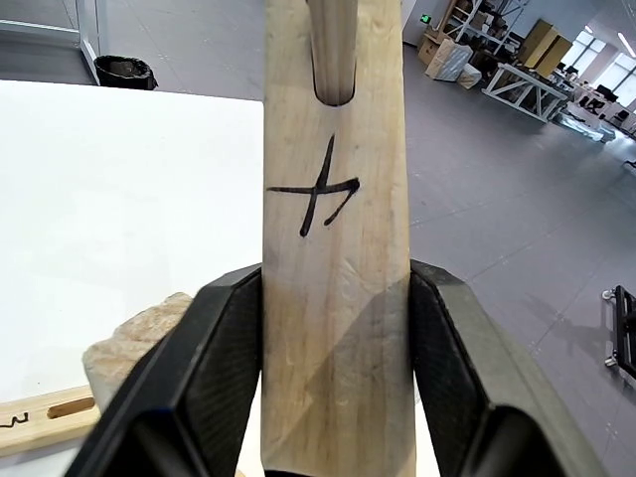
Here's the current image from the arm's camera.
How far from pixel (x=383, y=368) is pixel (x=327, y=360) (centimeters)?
1.5cm

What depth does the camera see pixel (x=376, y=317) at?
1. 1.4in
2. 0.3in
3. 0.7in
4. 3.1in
4

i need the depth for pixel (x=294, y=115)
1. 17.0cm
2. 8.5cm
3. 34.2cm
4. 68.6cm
2

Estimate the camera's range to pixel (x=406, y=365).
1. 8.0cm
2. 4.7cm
1

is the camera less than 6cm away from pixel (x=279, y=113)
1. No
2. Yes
1

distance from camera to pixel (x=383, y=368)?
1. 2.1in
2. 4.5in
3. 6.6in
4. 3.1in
4

